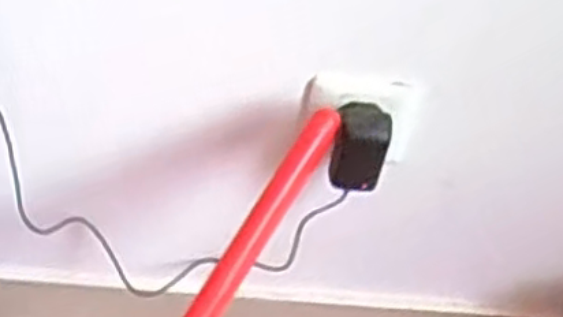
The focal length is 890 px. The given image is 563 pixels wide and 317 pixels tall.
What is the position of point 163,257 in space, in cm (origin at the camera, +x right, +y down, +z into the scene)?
(-11.0, 9.2, 82.6)

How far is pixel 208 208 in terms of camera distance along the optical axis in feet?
2.591

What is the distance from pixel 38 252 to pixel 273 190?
0.979 feet

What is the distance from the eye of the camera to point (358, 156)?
688 mm

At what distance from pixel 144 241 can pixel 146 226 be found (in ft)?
0.058

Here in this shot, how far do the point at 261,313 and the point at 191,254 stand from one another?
0.134 m

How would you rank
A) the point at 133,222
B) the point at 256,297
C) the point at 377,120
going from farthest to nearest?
1. the point at 256,297
2. the point at 133,222
3. the point at 377,120

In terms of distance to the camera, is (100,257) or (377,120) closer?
(377,120)

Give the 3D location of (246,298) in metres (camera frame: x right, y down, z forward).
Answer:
(-0.036, 0.143, 0.906)

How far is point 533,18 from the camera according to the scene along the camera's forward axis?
4.273ft

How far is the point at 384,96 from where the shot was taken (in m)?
0.693

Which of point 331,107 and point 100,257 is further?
point 100,257

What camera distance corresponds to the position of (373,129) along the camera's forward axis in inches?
26.50

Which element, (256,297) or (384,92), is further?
(256,297)

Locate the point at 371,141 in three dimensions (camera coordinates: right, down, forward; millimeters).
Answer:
(67, -13, 676)

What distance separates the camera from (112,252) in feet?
2.690

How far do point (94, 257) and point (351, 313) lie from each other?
0.269 meters

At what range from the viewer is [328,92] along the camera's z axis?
27.38 inches

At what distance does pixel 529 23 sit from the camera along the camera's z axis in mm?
1307

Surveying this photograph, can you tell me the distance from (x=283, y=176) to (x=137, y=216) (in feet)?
0.623

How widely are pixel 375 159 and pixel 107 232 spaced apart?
0.269m

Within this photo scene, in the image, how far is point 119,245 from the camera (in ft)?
2.679

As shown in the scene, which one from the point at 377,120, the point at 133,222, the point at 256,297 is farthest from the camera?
the point at 256,297
